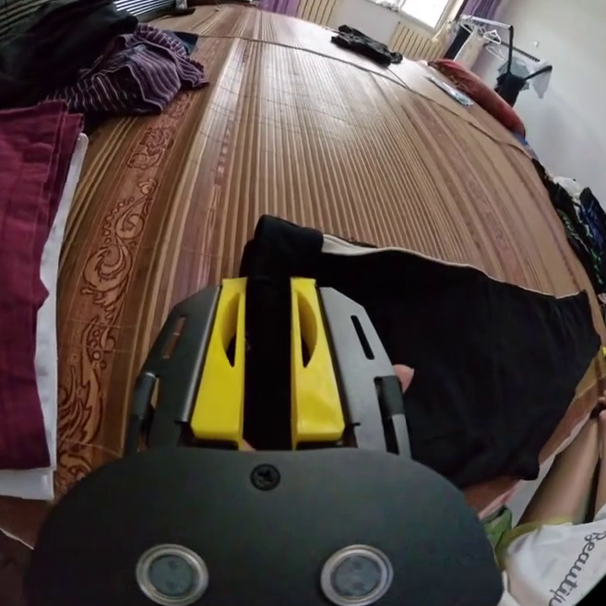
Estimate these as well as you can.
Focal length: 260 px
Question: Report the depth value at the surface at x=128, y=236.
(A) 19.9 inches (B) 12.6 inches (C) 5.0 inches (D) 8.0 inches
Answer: (B)

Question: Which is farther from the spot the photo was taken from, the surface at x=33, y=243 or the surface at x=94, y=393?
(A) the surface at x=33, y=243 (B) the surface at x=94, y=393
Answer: (B)

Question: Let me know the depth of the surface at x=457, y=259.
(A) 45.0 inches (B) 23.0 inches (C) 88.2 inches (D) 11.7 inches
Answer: (B)

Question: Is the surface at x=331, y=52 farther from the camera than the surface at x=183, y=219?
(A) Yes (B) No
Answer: (A)

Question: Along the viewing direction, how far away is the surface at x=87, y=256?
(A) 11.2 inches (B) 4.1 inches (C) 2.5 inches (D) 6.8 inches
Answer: (A)

